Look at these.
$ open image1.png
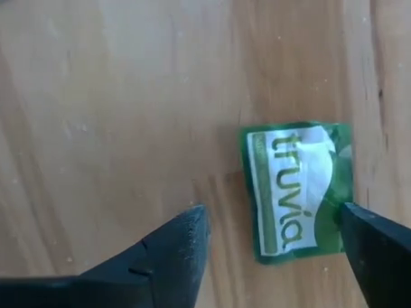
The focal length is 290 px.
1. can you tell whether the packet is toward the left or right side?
Right
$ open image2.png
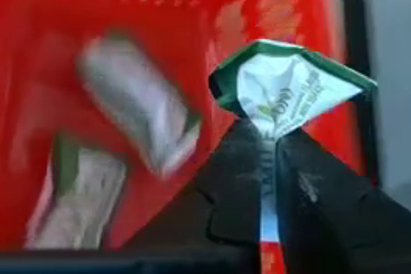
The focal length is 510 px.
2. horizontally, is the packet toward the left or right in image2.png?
Left
